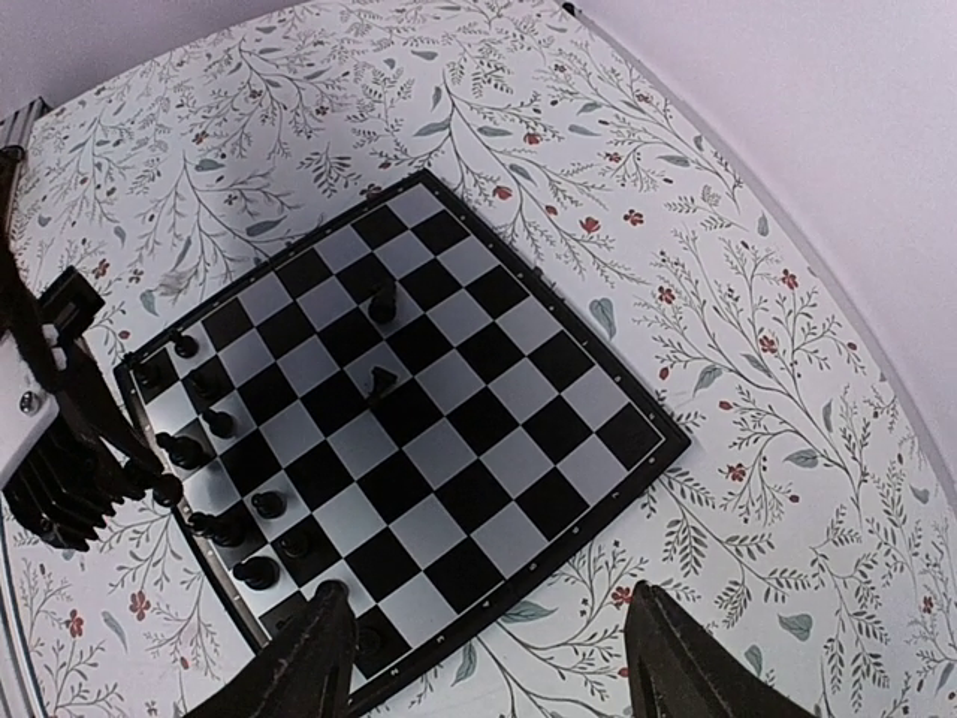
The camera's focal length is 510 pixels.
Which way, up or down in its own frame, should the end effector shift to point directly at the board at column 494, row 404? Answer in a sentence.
In the end effector's frame, the vertical direction toward the board at column 494, row 404 is down.
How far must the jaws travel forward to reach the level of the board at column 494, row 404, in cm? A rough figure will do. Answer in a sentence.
The along-axis distance from the fingertips to the board at column 494, row 404 works out to 20 centimetres.
